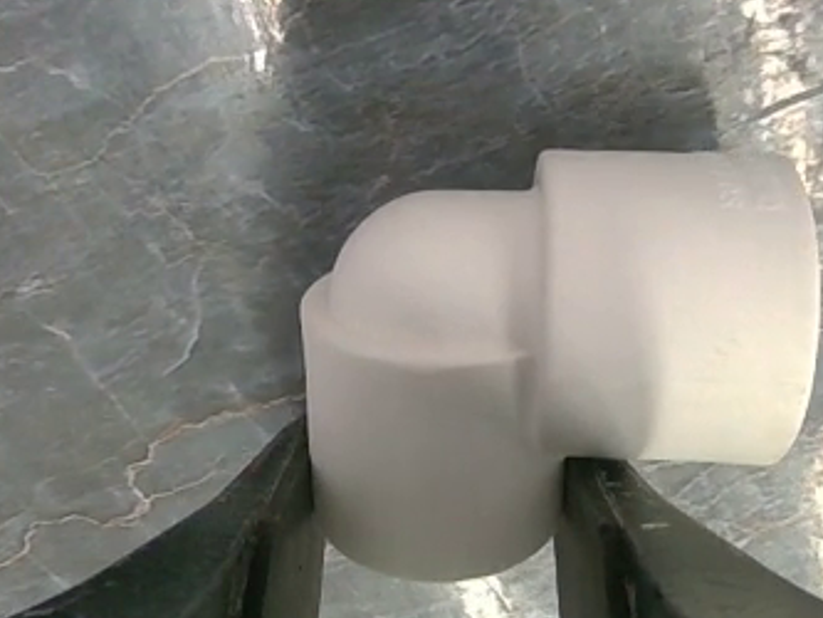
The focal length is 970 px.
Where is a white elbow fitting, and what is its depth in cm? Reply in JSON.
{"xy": [619, 307], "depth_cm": 10.7}
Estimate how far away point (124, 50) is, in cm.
12.6
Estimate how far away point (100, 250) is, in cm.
14.0
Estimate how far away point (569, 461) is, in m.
0.12
